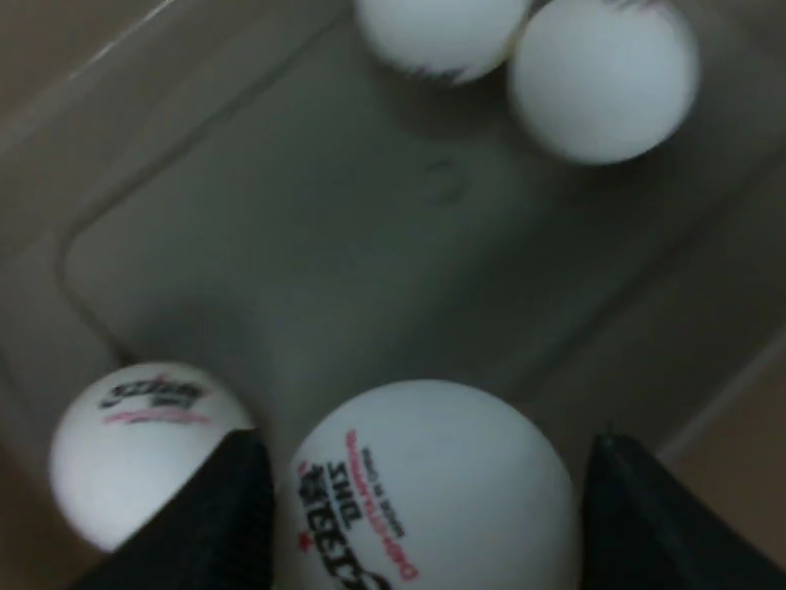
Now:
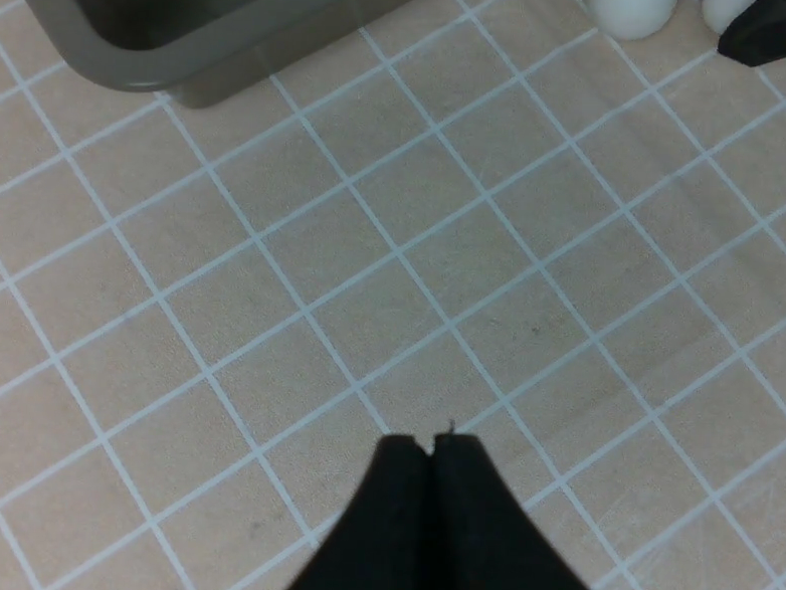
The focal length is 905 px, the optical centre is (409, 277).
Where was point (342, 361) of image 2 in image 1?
out of view
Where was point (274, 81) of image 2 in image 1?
out of view
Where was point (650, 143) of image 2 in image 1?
out of view
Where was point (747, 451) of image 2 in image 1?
out of view
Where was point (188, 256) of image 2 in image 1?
out of view
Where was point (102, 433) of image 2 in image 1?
out of view
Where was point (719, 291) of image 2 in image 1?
out of view
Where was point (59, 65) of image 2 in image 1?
out of view
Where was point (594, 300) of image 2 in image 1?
out of view
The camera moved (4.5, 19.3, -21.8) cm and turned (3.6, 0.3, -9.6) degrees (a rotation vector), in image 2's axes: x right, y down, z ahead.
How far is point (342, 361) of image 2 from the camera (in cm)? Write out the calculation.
In image 1: out of view, so can't triangulate
Depth ≈ 37.8 cm
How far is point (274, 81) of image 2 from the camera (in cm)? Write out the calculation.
In image 1: out of view, so can't triangulate
Depth ≈ 41.5 cm
